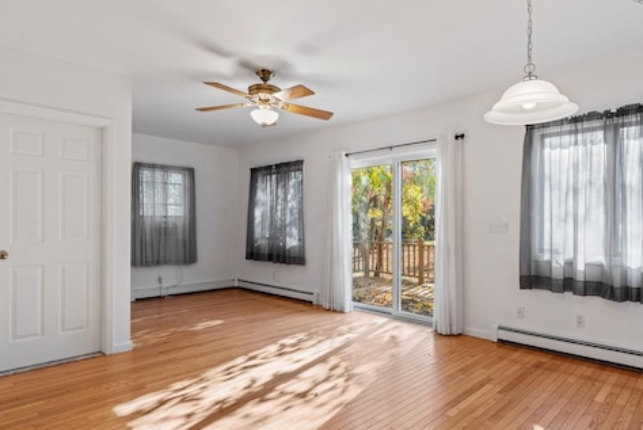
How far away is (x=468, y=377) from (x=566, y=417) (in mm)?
781

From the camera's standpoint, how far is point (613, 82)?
11.3 feet

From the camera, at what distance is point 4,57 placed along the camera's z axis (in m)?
3.43

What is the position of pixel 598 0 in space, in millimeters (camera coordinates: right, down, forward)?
(1796, -1381, 2548)

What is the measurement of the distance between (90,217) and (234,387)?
2143 millimetres

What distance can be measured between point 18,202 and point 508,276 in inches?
181

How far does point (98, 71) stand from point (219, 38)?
1445mm

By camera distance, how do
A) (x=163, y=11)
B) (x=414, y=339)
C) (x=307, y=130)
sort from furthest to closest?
(x=307, y=130) → (x=414, y=339) → (x=163, y=11)

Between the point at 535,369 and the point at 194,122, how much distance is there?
511 cm

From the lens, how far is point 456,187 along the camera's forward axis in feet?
14.6

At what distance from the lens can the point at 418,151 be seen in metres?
4.95

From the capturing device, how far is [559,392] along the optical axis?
9.26 feet

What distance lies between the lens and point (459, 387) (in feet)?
9.66

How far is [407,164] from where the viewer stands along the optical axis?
5.24 metres

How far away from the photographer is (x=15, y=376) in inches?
131

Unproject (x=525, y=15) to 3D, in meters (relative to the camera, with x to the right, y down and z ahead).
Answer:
(1.41, -1.37, 2.74)

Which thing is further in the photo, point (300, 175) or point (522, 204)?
point (300, 175)

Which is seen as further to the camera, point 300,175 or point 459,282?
point 300,175

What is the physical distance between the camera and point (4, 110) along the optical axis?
3.41 meters

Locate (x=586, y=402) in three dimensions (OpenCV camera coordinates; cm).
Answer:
(188, 133, 266)

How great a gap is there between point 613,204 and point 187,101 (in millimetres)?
4469

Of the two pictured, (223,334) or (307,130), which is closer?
(223,334)

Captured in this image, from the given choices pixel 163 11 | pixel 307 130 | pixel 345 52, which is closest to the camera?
pixel 163 11
